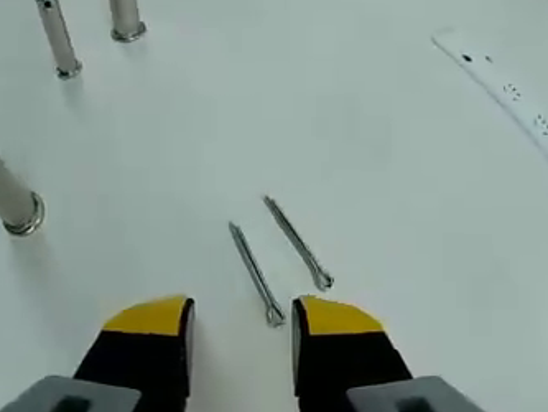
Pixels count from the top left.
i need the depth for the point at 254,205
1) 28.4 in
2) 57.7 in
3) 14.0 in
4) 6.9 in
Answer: 4
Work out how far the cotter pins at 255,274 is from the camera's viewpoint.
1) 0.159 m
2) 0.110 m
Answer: 1
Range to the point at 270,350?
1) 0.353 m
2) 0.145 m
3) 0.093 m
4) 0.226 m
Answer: 2
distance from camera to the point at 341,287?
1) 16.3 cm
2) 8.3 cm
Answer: 1
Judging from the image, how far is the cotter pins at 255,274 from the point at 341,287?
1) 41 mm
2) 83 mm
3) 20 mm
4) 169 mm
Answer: 1
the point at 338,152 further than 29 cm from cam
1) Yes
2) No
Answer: 2
